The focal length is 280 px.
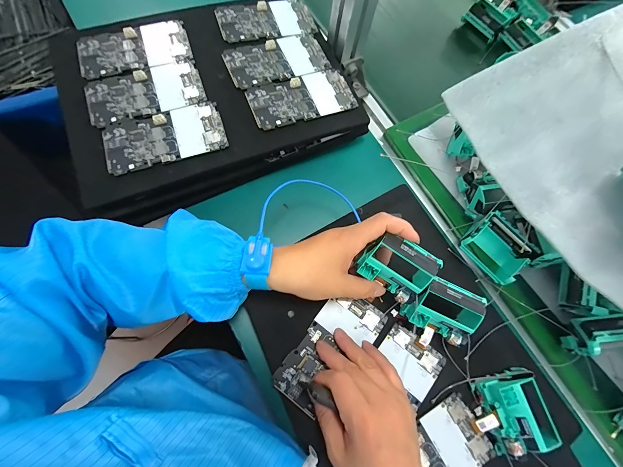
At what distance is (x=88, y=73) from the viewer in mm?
345

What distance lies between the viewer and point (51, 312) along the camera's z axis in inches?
9.06

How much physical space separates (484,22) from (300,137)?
0.41m

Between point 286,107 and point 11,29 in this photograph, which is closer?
point 286,107

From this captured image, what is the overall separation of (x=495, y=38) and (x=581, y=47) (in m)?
0.19

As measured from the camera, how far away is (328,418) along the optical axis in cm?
25.5

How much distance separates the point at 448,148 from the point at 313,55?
22.4 centimetres

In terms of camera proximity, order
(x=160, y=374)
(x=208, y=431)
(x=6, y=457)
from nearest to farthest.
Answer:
(x=6, y=457) → (x=208, y=431) → (x=160, y=374)

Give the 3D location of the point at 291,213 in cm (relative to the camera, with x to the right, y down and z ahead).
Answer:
(-2.7, -2.8, 37.8)

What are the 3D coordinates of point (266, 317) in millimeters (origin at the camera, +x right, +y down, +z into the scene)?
(-52, 97, 325)

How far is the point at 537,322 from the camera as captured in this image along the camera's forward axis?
345 mm

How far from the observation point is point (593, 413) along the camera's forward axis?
0.33m

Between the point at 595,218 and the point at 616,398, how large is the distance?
0.698 ft

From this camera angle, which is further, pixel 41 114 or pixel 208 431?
pixel 41 114

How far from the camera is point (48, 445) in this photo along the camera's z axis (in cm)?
15.0

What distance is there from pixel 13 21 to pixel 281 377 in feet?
2.73

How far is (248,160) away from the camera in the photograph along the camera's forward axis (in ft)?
1.12

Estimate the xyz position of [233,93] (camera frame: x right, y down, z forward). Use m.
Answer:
(-0.098, -0.174, 0.350)

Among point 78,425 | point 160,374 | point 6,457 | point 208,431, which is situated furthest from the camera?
point 160,374

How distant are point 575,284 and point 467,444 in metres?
0.20

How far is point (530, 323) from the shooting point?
34.7cm

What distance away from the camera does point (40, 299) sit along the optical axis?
223 mm

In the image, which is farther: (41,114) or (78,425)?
(41,114)
